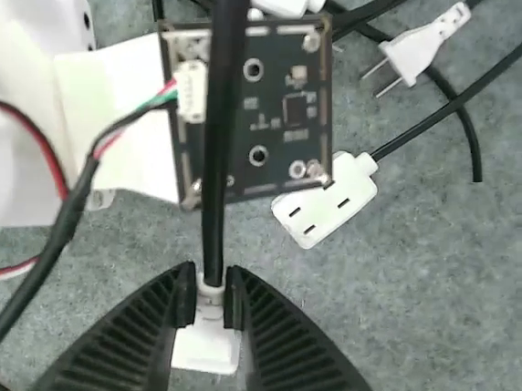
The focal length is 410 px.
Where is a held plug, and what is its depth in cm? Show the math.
Pixel: (203, 348)
Edges: (204, 371), (216, 288)
Span in the image = √((216 − 204)² + (371 − 288)²) = 84 px
Physical span ≈ 2.8 cm
Depth = focal length × physical span ÷ span in the image = 410 × 2.8 ÷ 84 = 13.7 cm
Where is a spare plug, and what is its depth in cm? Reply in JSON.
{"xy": [414, 50], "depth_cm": 19.4}
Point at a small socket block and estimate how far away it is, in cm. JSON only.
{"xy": [326, 208], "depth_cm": 20.9}
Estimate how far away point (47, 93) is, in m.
0.105
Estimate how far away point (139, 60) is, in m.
0.096
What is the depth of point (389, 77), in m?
0.211
